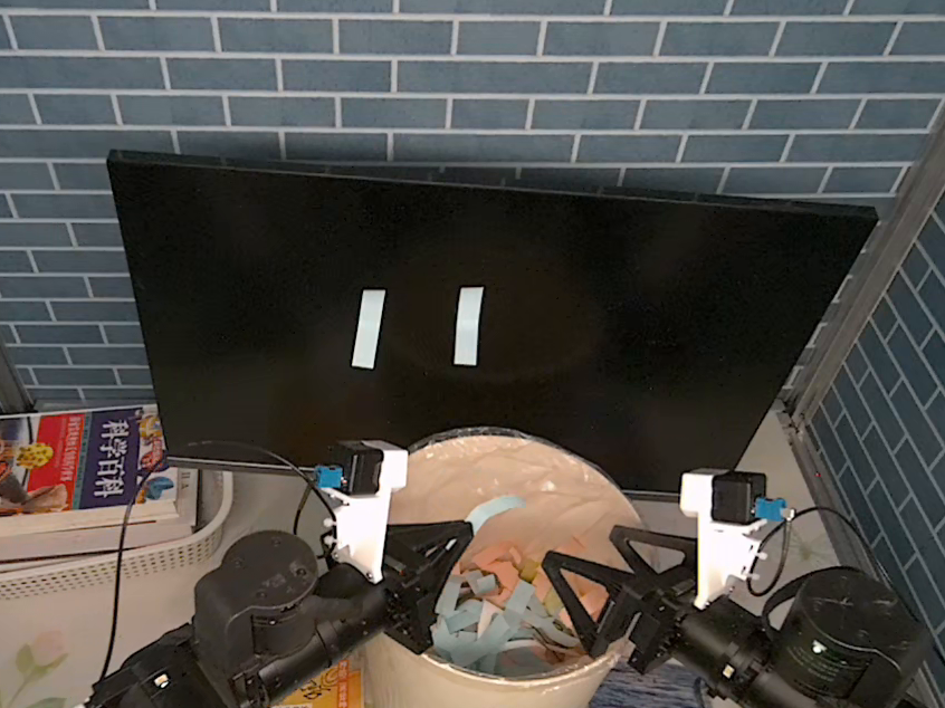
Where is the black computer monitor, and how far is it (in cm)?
(381, 307), 73.4 cm
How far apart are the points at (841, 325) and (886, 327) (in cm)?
6.2
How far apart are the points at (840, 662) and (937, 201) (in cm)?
79.0
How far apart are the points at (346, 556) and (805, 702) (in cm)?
31.0
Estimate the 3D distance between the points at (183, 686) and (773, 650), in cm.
36.8
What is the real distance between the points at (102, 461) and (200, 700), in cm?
57.8
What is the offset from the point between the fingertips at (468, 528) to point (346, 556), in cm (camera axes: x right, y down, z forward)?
-9.2, 1.7, -4.4
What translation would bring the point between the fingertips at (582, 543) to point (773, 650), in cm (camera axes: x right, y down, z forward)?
9.0, 5.7, -12.1
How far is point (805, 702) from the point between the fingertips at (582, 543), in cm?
18.8
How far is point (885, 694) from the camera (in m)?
0.457
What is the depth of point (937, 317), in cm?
98.6
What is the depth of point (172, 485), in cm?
98.0
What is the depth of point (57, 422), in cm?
104.6
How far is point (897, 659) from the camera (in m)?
0.446
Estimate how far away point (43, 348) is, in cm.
118.7
